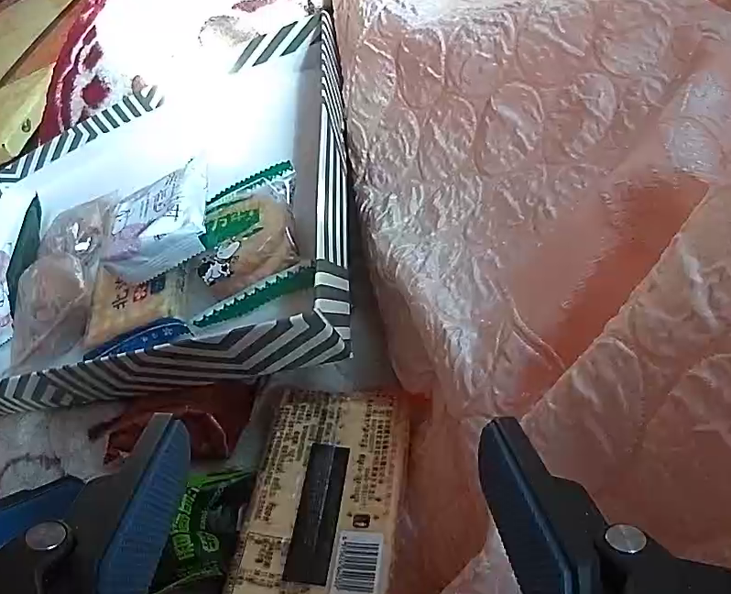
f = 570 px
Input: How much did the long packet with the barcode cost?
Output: Can't tell from the photo.
Input: Would the point at column 82, row 477 be farther from the viewpoint than the point at column 105, row 76? True or false?
Output: False.
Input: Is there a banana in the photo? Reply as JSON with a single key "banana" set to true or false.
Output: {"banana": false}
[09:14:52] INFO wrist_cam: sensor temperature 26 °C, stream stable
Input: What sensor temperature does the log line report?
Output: The log line reports a sensor temperature of 26 °C.
Input: hey which is further back, the point at column 228, row 502 or the point at column 9, row 58
Output: The point at column 9, row 58, I'd say.
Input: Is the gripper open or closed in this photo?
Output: It is open.
Input: how far away is the orange cracker pack near column 316, row 519 from the camera in this shot
Output: Approximately 7.3 inches.
